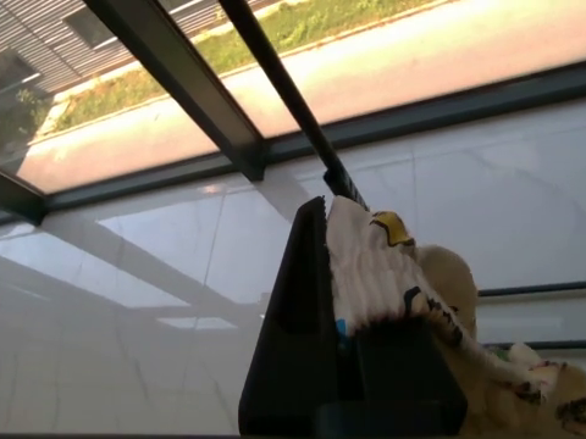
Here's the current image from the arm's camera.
(1) Estimate the camera's range to the spot at x=497, y=273. Measure in cm. Roughly is fine. Return JSON.
Solution: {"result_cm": 94}
(2) Distance of the spot at x=149, y=123 from camera < 90cm? Return JSON.
Solution: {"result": false}
(3) For this image, determine the depth of the spot at x=160, y=22. Measure in cm. Roughly is fine. Return JSON.
Solution: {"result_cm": 98}
